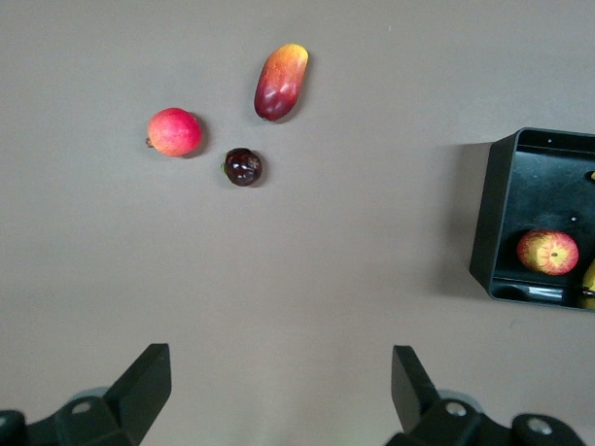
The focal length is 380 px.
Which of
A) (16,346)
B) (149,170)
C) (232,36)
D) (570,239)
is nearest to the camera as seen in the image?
(570,239)

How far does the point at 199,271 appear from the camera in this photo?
0.666 meters

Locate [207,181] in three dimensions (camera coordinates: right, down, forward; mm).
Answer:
(-153, -71, 644)

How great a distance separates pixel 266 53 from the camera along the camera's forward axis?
608 millimetres

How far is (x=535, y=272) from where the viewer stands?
24.30 inches

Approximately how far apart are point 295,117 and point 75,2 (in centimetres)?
41.0

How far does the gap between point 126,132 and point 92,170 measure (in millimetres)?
92

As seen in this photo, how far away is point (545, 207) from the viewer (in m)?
0.603

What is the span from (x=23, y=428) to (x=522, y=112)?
689mm

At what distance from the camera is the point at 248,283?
0.660 m

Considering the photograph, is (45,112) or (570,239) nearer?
(570,239)

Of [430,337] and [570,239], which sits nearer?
[570,239]

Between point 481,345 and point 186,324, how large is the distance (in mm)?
520

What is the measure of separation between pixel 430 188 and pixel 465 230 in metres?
0.092

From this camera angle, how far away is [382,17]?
0.586 metres

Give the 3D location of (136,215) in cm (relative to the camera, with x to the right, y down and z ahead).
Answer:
(-28.1, -1.4, 66.3)

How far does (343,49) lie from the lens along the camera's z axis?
1.958ft

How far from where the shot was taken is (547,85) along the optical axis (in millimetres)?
578

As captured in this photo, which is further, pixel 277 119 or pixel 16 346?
pixel 16 346

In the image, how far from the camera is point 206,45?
2.016 ft

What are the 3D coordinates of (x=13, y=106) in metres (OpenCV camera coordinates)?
(-0.490, -0.201, 0.654)

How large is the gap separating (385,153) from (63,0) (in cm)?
58.7

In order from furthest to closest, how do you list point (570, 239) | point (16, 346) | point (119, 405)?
point (16, 346) > point (570, 239) > point (119, 405)
